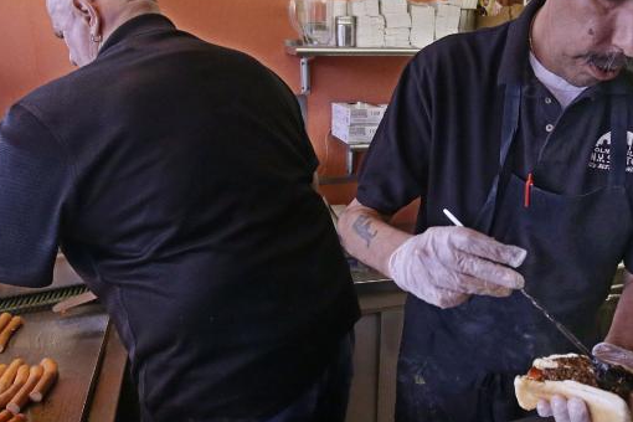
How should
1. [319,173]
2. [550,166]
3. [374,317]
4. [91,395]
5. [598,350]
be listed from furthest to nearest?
[319,173]
[374,317]
[91,395]
[550,166]
[598,350]

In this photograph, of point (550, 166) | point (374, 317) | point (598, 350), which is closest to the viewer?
point (598, 350)

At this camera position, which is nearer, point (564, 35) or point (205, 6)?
point (564, 35)

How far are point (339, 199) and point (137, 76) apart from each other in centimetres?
199

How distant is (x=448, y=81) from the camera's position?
154 centimetres

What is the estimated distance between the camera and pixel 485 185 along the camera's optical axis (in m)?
1.54

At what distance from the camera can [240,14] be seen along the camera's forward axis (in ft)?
10.1

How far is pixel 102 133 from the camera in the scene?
152 centimetres

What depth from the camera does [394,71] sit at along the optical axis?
3365 millimetres

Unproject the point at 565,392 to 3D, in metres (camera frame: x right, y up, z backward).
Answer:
(0.50, -0.36, -1.01)

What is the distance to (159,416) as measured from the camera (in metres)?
1.72

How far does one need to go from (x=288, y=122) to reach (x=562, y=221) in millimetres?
972

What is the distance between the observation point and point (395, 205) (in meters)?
1.62

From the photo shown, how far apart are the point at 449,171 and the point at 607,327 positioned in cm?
183

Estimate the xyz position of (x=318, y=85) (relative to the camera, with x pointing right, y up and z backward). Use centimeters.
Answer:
(3, 77, -327)

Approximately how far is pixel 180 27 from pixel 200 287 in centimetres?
192

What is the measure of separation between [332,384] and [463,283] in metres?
0.90

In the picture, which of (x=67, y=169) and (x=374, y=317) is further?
(x=374, y=317)

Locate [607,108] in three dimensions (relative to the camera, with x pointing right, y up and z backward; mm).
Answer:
(849, 299, -1446)

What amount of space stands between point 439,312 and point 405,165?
0.48 metres

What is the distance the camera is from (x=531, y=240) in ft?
4.96

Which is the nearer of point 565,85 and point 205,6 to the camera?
point 565,85

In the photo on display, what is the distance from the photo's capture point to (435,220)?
5.38ft
